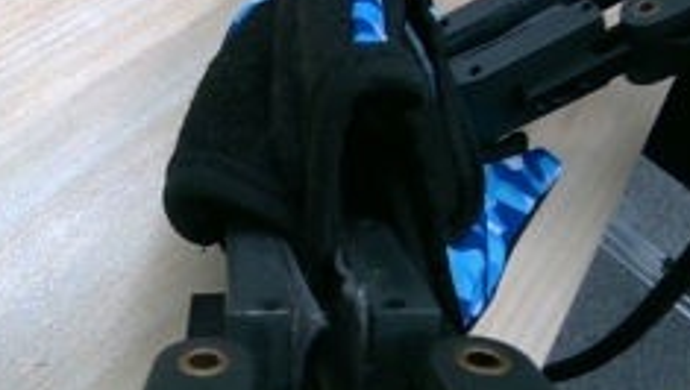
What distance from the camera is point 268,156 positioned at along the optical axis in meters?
0.095

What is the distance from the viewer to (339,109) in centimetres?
8.6

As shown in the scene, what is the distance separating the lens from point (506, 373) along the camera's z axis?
0.219 feet

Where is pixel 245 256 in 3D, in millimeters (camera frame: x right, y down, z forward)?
(-14, 9, 87)

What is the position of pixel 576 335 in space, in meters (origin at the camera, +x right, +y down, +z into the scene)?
(0.434, 0.270, 1.280)

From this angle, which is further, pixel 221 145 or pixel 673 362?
pixel 673 362

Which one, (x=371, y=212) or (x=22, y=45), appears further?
(x=22, y=45)

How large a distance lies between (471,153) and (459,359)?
5.8cm

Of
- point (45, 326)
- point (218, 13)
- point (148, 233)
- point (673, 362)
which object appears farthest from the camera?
point (673, 362)

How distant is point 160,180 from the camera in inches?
5.62

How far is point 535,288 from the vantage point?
182 mm

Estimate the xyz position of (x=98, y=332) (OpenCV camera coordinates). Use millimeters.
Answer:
(-48, 27, 118)

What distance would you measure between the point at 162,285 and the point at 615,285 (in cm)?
142.3

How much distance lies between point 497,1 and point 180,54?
8.1 centimetres

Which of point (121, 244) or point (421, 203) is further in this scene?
point (121, 244)

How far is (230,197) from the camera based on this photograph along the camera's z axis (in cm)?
9.1

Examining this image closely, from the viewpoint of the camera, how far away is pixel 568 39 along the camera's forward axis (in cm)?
15.0

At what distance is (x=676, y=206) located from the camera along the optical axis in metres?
1.619

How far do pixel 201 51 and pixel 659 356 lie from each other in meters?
1.416

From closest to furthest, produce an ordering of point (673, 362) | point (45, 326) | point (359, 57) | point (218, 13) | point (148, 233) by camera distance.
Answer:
point (359, 57)
point (45, 326)
point (148, 233)
point (218, 13)
point (673, 362)

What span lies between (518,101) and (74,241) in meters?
0.105

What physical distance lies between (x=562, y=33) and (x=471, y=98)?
0.076 feet

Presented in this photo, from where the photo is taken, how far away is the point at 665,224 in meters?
1.563
